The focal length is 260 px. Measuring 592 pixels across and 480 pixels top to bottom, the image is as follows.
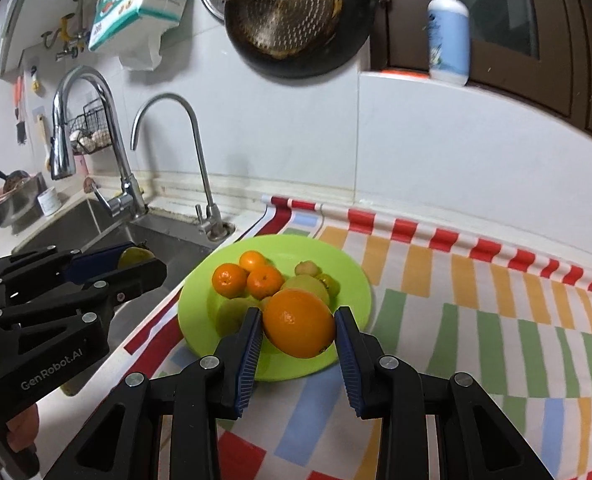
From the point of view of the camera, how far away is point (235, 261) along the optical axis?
337 mm

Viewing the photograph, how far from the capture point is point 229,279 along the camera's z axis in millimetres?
280

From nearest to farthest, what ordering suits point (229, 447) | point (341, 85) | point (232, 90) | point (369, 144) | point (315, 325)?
point (315, 325) → point (229, 447) → point (341, 85) → point (369, 144) → point (232, 90)

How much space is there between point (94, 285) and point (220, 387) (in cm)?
8.3

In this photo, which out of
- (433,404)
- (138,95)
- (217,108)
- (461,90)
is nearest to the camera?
(433,404)

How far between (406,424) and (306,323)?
2.46 inches

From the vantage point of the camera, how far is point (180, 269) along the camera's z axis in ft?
1.273

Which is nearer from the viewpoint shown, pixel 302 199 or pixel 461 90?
pixel 461 90

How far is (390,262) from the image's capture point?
0.345 metres

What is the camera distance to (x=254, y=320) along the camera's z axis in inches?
4.24

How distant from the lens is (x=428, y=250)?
1.182 ft

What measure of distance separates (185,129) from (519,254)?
0.655m

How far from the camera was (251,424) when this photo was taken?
0.177 meters

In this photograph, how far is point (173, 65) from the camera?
38.9cm

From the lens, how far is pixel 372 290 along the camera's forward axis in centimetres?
30.3

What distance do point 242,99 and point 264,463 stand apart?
0.486 meters

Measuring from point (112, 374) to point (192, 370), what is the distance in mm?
246

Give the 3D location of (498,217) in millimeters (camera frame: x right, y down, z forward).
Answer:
(311, -36, 306)

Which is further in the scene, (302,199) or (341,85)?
(302,199)

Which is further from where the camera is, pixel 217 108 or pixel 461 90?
pixel 217 108

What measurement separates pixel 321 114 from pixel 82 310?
0.371 metres

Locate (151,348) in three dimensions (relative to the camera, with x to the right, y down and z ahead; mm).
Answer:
(-163, 121, 237)

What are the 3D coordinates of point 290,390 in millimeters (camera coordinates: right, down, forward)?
(-6, 136, 205)
